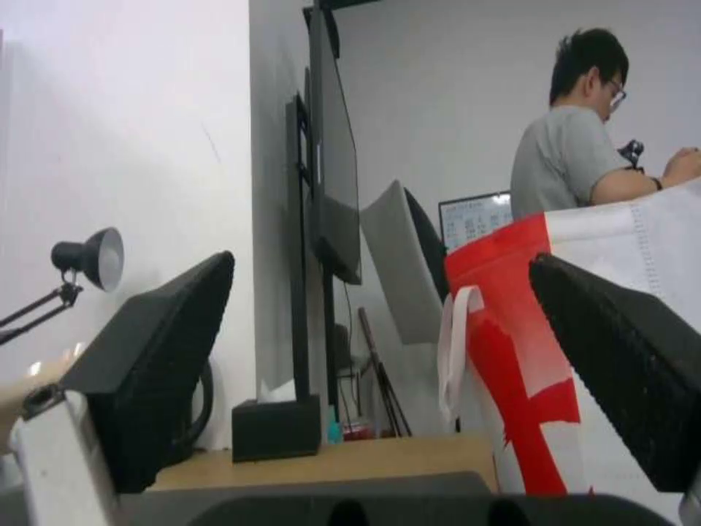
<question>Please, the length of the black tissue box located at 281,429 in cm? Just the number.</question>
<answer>20.9</answer>
